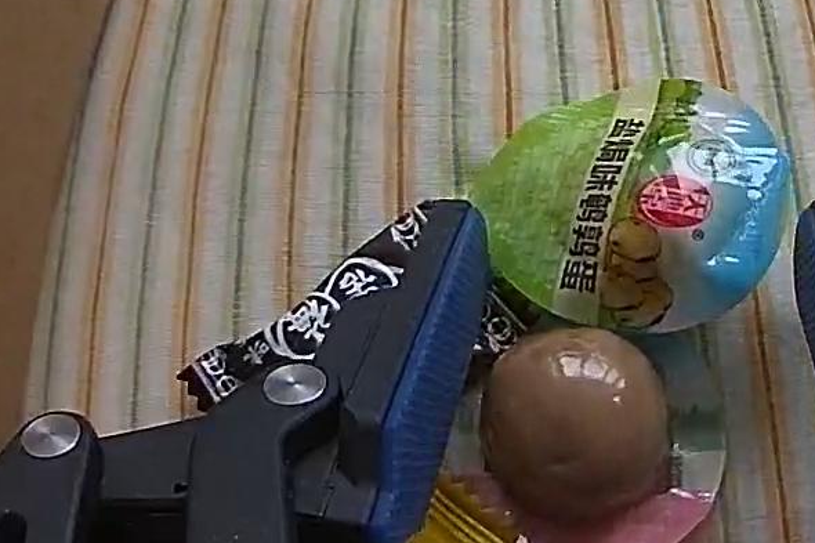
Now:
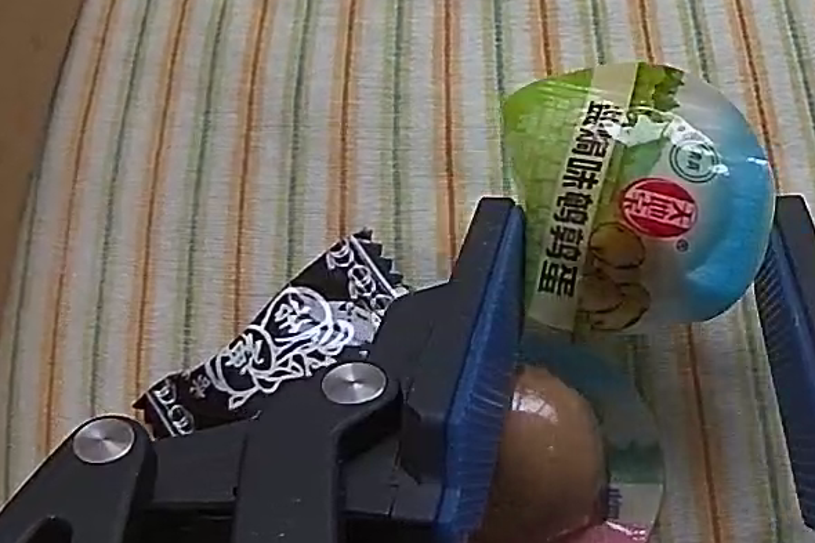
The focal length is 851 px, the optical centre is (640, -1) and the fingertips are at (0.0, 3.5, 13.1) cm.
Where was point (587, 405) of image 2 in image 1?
[652, 369]
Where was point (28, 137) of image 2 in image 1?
[68, 100]
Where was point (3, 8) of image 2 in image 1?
out of view
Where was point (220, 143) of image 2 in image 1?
[271, 105]
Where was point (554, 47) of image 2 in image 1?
[615, 12]
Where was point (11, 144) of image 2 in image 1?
[52, 107]
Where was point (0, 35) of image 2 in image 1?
out of view
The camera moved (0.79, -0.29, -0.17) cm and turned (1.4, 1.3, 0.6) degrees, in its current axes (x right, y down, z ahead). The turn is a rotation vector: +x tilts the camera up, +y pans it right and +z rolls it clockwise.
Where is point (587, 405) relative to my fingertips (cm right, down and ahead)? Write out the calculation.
Same point in image 1: (652, 369)
Lens distortion: too large to triangulate
Depth ~ 11.1 cm
Right of the camera ~ -0.8 cm
Down from the camera ~ 5.8 cm
Offset = (right, down, depth) - fingertips = (-0.8, 5.8, 11.1) - (0.0, 3.5, 13.1) = (-0.8, 2.3, -2.0) cm
Between the fingers? maybe
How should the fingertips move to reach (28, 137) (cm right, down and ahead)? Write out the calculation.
Same point in image 1: (68, 100)
Lens distortion: too large to triangulate
Depth ~ 12.6 cm
Right of the camera ~ -11.3 cm
Down from the camera ~ 2.5 cm
Offset = (right, down, depth) - fingertips = (-11.3, 2.5, 12.6) - (0.0, 3.5, 13.1) = (-11.3, -1.0, -0.5) cm
Between the fingers? no
